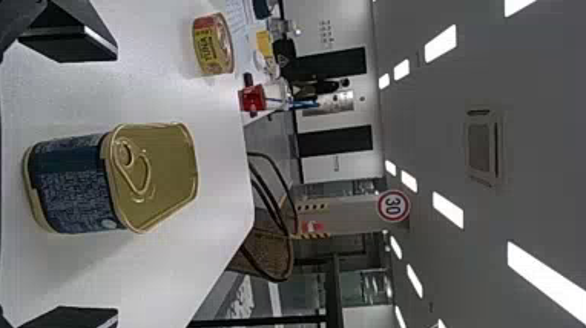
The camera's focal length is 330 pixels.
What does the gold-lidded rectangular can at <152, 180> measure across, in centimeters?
4.7 cm

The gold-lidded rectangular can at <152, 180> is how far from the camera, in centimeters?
19.3 cm

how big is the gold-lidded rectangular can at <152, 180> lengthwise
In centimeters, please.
10.9 cm

